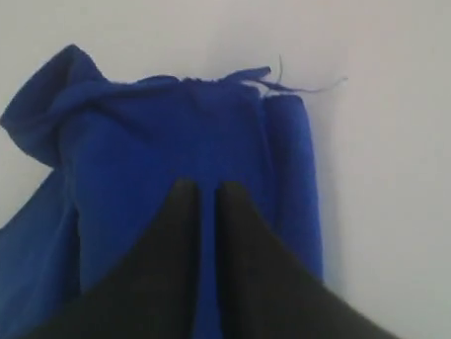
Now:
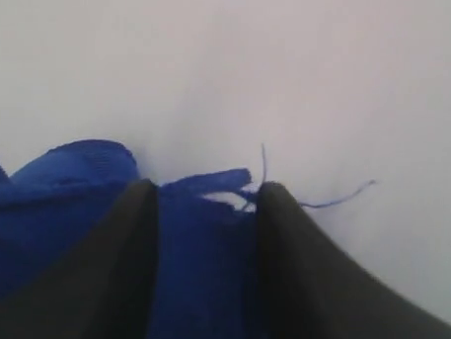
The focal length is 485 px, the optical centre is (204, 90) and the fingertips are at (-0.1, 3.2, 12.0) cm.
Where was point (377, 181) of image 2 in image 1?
[348, 75]
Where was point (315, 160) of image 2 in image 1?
[310, 67]
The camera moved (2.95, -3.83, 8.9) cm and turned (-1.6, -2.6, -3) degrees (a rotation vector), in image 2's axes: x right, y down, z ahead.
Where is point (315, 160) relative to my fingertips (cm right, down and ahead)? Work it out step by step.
In image 1: (310, 67)
Lens distortion: small
Without the rotation = (310, 67) rotated by (1.6, 2.6, 3) degrees = (335, 59)
Parallax in y = 59 - 160 = -101 px
Pixels from centre = 59 - 90 = -31 px
Depth = (focal length * move down - pixels from centre * move ahead) / parallax = (485 * (-3.83) - (-31) * 8.9) / (-101) = (-1857.55 - (-275.9)) / (-101) = -1581.65 / (-101) = 15.7 cm
Right of the camera = (x - centre x) * depth / focal length = (315 - 204) * 15.7 / 485 = 3.6 cm
Down from the camera = (y - centre y) * depth / focal length = (160 - 90) * 15.7 / 485 = 2.3 cm
From the fingertips = (right, down, depth) - fingertips = (3.6, 2.3, 15.7) - (-0.1, 3.2, 12.0) = (3.7, -0.9, 3.7) cm
Between the fingers? no
